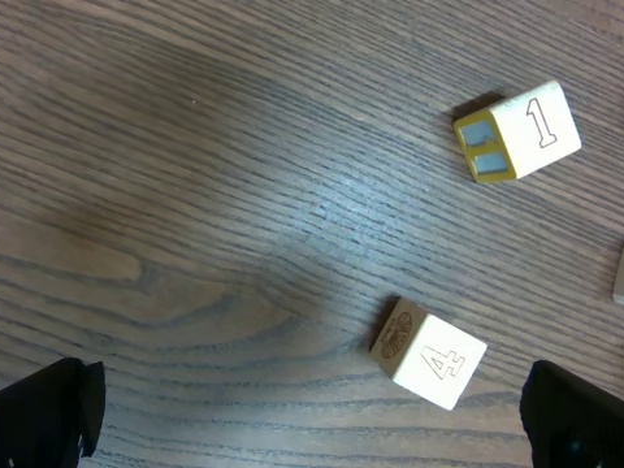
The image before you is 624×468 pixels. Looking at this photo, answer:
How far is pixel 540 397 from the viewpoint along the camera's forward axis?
0.279ft

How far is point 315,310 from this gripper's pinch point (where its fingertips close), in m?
0.091

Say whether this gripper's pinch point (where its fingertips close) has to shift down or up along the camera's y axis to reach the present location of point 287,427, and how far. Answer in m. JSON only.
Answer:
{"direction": "down", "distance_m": 0.052}

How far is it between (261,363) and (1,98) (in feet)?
0.490

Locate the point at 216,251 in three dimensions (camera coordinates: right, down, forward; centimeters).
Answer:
(-4.0, 0.7, 17.7)

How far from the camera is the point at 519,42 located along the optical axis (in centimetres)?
19.5

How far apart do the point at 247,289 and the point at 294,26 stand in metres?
0.112

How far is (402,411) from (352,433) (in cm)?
2.5

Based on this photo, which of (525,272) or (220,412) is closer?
(220,412)

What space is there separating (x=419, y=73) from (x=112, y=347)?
0.579 feet

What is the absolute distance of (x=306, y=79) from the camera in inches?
7.04

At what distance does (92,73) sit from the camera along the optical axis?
16.4 centimetres

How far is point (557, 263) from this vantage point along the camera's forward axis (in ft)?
0.675

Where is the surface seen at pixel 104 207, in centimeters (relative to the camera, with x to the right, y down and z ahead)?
(-8.4, -1.1, 16.8)

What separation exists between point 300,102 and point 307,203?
4.3 centimetres

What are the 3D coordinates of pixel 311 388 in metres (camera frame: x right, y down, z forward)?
(0.000, 0.069, 0.188)

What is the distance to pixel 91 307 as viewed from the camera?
169 mm

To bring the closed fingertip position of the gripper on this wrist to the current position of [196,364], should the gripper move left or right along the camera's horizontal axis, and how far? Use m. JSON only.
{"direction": "left", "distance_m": 0.045}

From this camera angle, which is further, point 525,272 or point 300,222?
point 525,272

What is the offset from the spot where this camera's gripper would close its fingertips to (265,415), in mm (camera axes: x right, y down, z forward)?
(-16, 46, 90)

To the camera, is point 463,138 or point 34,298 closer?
point 34,298

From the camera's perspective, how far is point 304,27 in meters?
0.177

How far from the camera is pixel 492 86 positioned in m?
0.194

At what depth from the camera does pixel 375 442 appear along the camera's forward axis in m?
0.196

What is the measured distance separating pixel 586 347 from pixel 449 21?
170 mm
